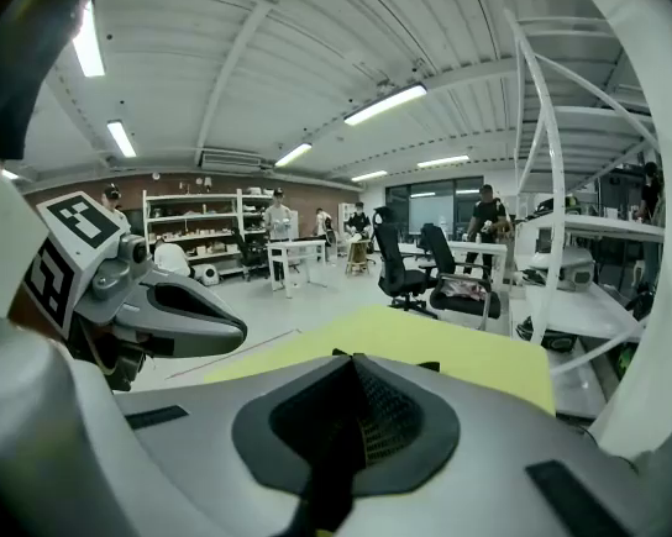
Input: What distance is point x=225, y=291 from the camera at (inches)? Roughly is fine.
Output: 120 in
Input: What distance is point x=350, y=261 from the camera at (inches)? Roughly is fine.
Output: 144 in
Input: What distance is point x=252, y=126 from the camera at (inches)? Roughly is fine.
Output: 106 in
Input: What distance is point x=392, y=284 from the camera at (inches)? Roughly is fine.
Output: 65 in
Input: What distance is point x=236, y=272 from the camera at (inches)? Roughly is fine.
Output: 168 in
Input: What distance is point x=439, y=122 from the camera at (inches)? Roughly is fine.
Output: 99 in
